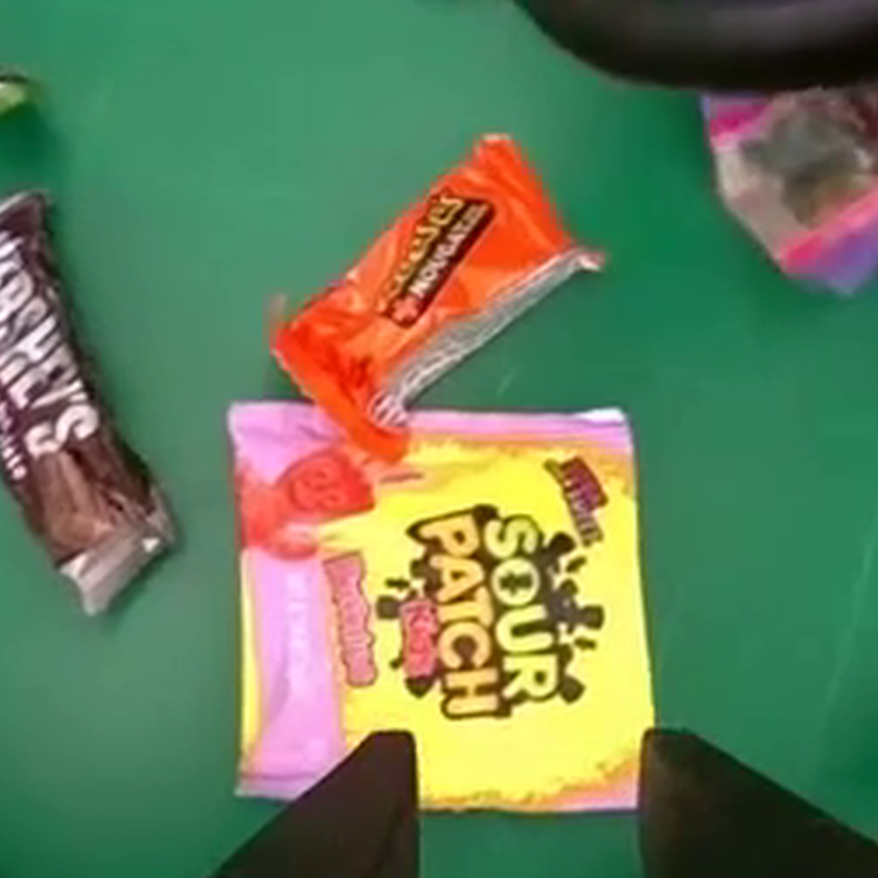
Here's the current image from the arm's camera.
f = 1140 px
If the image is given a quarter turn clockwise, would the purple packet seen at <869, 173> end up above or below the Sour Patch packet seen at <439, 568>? below
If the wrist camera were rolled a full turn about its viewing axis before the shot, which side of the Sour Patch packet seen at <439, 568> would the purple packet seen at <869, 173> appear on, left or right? right
